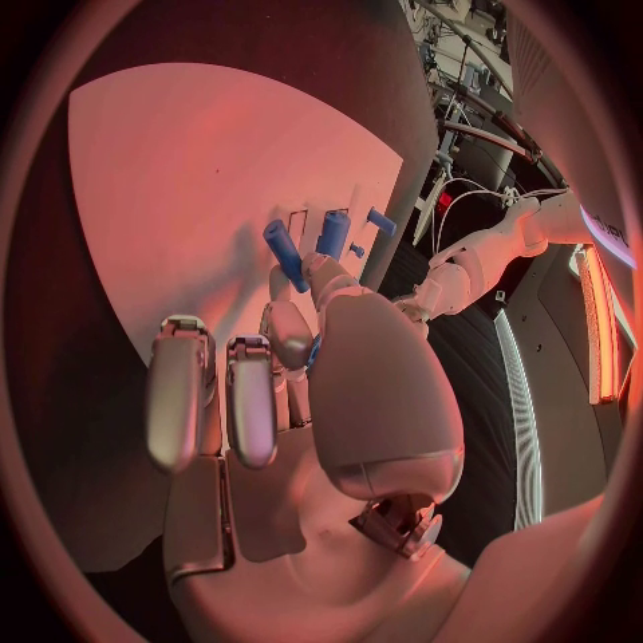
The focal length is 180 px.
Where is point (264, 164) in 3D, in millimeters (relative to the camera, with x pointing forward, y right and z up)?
(90, -31, 75)

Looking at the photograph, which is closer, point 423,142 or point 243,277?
point 243,277

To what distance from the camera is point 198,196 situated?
7.1 cm

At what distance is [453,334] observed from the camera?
4.778 ft

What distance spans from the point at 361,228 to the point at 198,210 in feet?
0.718

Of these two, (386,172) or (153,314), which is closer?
(153,314)

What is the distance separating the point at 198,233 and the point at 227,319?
63mm

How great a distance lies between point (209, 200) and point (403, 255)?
234.2cm

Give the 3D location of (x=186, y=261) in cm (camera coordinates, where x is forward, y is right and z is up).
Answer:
(8.2, -7.1, 2.6)

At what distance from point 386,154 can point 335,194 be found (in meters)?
0.121

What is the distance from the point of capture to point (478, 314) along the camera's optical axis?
6.478 ft

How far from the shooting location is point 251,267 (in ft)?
0.412

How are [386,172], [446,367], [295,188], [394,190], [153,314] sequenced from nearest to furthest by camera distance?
[153,314], [295,188], [386,172], [394,190], [446,367]

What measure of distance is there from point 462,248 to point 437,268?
0.072 m

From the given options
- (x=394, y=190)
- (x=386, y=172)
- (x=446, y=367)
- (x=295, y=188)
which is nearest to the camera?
(x=295, y=188)

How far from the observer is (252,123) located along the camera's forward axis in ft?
0.230

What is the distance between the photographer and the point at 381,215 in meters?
0.228

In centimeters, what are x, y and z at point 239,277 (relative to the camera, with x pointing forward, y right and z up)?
(12.2, -5.6, 2.5)

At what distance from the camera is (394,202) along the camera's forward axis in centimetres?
33.9

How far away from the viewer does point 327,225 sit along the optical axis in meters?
0.139

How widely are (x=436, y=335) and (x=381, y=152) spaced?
4.987 ft

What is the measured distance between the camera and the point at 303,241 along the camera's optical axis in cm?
14.0
